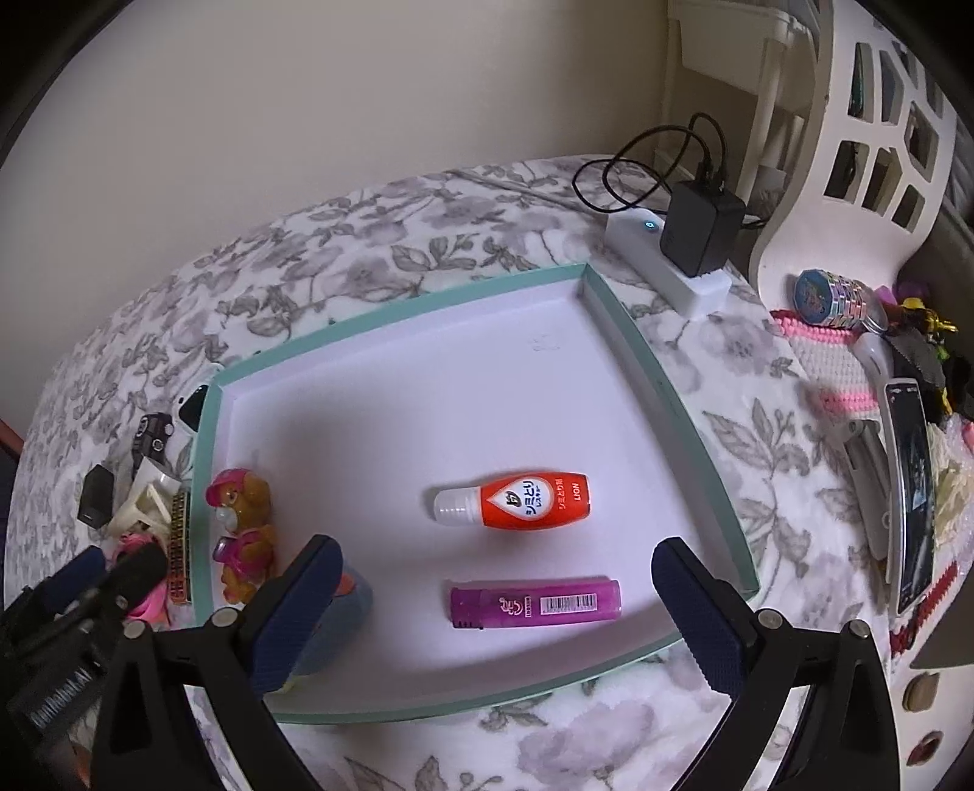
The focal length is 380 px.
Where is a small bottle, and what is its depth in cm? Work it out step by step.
Location: (532, 501)
Endpoints: (433, 506), (589, 498)
Apparent size = √((589 − 433)² + (506 − 498)²) = 156 px
Real size ≈ 7.5 cm
Depth = focal length × real size / apparent size = 380 × 7.5 / 156 = 18.3 cm
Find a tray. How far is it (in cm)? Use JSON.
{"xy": [464, 386], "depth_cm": 22.9}
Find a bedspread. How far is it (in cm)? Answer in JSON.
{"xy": [336, 259], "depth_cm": 31.5}
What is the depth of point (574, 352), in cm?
23.5
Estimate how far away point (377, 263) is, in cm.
30.0
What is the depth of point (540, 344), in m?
0.240
